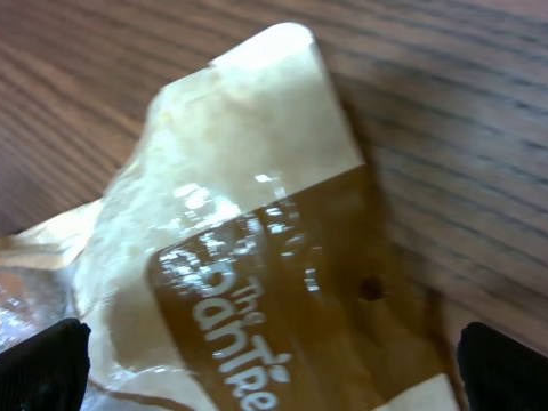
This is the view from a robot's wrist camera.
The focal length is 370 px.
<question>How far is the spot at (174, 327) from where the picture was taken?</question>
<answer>It's roughly 10.8 cm from the lens.</answer>
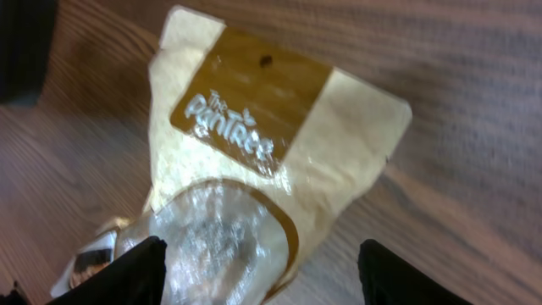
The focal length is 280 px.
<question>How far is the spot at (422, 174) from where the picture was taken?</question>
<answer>It's roughly 13.1 cm from the lens.</answer>
